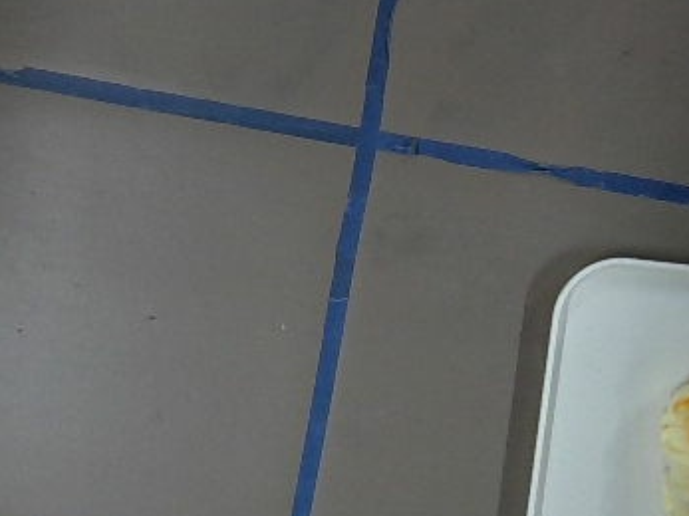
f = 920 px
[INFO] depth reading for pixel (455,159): 47.3 centimetres
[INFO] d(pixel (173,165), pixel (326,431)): 15.8 centimetres
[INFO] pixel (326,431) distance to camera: 48.2 centimetres
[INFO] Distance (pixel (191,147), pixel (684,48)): 25.6 centimetres
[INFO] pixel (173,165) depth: 47.1 centimetres
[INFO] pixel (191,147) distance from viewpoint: 47.1 centimetres
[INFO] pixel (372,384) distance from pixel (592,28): 21.4 centimetres
